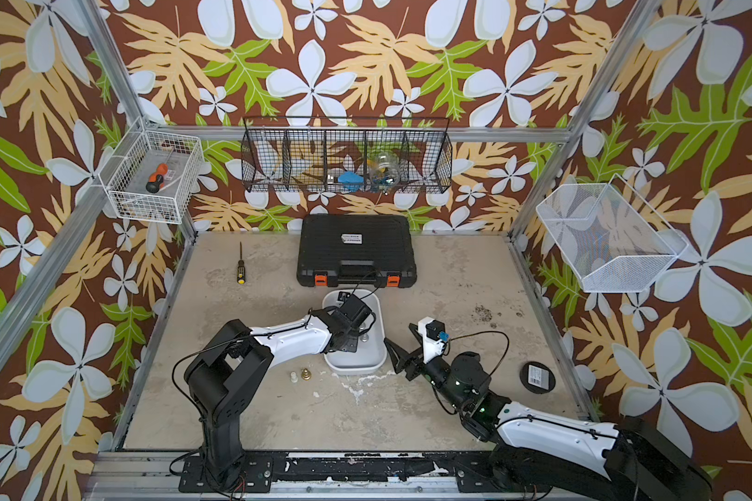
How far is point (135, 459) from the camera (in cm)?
79.0
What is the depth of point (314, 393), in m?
0.88
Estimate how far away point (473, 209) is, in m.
1.19
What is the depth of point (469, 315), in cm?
102.3
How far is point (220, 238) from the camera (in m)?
1.25
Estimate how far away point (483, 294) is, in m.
1.07
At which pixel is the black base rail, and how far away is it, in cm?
(471, 472), 72.6 cm
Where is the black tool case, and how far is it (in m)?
(341, 249), 1.103 m
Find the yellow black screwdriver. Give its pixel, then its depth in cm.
(241, 266), 111.2 cm
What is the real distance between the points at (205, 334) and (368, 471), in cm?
56.9
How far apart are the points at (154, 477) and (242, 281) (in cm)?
54.3
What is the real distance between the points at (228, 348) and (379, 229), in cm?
80.5
